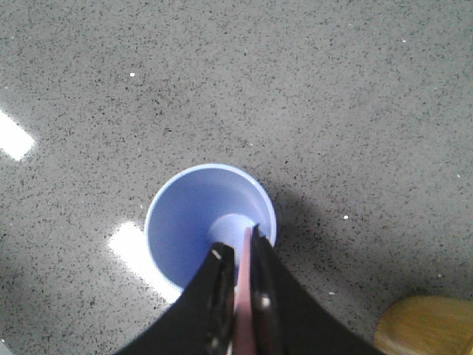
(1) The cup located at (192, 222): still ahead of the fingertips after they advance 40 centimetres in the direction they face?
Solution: no
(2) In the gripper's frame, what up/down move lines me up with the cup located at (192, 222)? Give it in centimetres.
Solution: Go 6.5 centimetres down.
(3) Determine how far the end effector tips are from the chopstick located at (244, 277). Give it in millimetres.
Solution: Roughly 12 millimetres.
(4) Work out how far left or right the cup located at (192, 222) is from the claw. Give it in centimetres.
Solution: Roughly 3.6 centimetres to the left.
